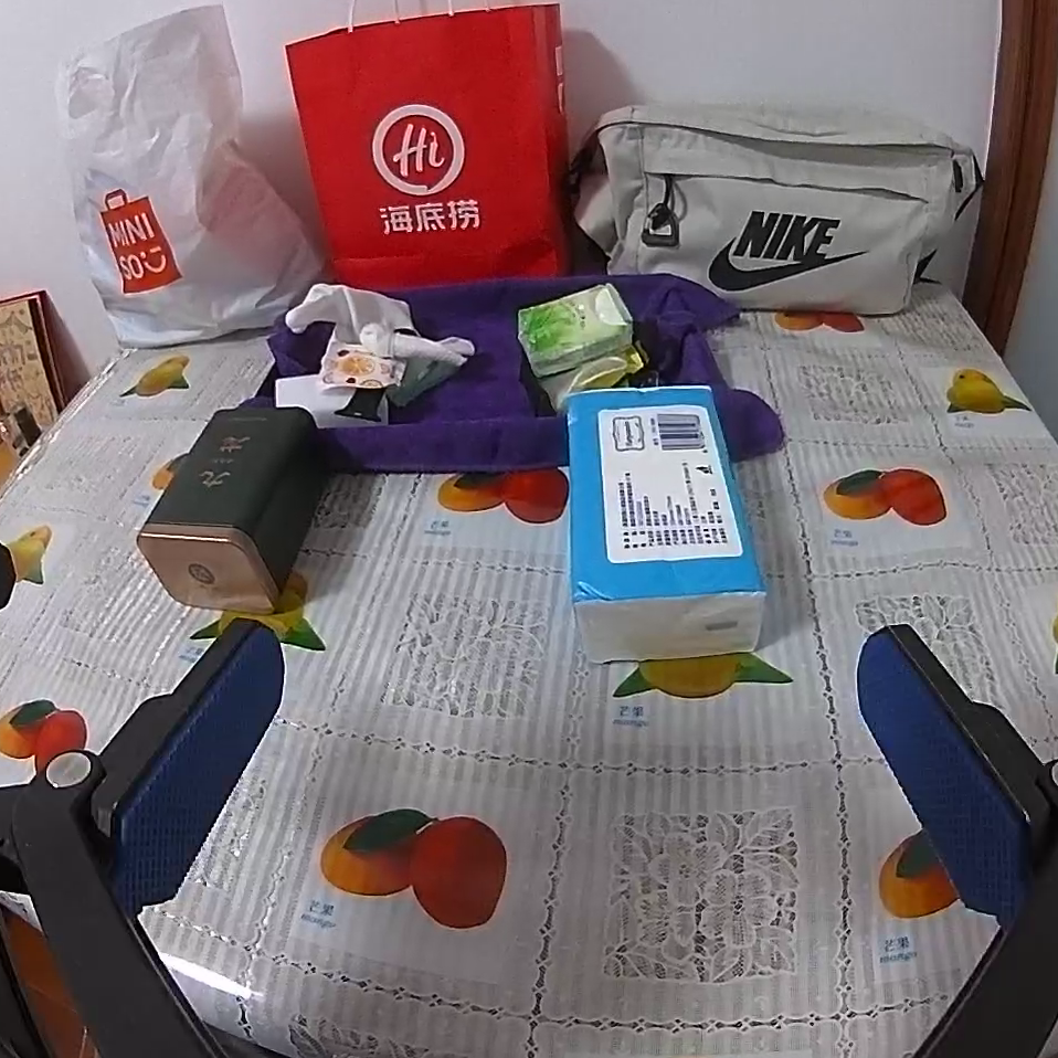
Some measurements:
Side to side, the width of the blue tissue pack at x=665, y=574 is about nine centimetres.
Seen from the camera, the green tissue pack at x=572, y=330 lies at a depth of forty-eight centimetres.
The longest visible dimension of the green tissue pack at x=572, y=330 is eight centimetres.
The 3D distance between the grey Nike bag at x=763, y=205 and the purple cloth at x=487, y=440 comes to thirty-two centimetres.
